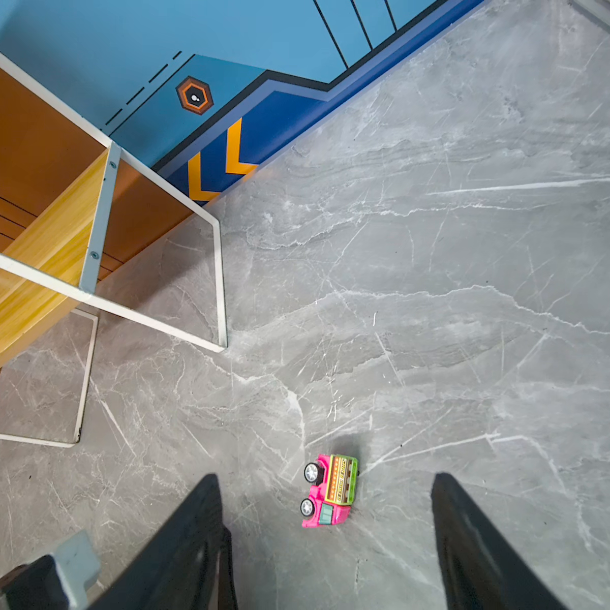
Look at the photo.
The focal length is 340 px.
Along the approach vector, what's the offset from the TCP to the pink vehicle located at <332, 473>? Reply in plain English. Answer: Counting only the direction the gripper points, the pink vehicle located at <332, 473> is ahead of the jaw tips by 11cm.
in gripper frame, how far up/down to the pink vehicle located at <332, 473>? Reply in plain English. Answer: For the arm to point straight at the pink vehicle located at <332, 473>, its up/down shift in the gripper's own frame is 14cm down.
